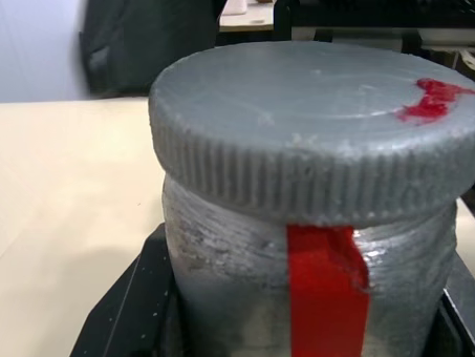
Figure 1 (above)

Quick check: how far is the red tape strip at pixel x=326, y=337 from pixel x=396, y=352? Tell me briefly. ~1.2 cm
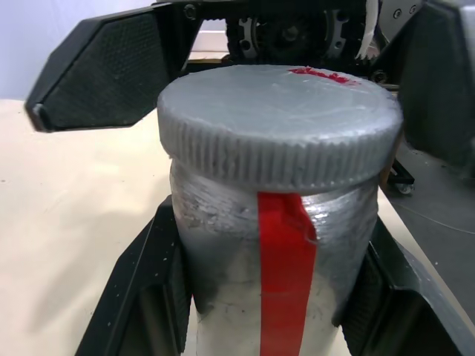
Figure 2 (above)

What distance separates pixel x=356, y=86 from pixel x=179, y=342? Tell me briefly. Somewhere around 7.1 cm.
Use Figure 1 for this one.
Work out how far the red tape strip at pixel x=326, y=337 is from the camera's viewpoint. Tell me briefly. The camera is 5.6 cm from the red tape strip at pixel x=326, y=337.
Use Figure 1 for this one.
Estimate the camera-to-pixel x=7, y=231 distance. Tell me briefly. 36.9 cm or so.
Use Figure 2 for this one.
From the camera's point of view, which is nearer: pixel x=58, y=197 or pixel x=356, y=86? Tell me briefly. The nearer one is pixel x=356, y=86.
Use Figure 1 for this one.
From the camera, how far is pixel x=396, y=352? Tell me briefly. Depth: 5.9 cm.
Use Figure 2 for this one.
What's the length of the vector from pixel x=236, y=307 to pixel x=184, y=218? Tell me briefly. approx 2.3 cm
